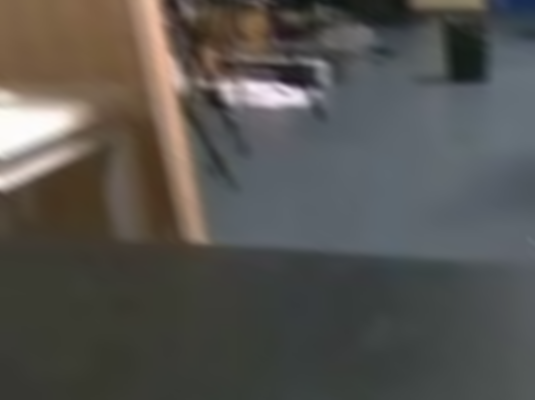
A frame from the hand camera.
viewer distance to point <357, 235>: 2.93 meters
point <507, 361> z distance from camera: 0.46 meters
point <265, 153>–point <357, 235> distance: 1.13 meters
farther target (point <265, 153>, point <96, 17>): point <265, 153>
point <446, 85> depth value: 5.00 meters
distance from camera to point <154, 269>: 0.65 meters
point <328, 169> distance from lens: 3.69 meters
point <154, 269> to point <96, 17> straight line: 1.04 meters
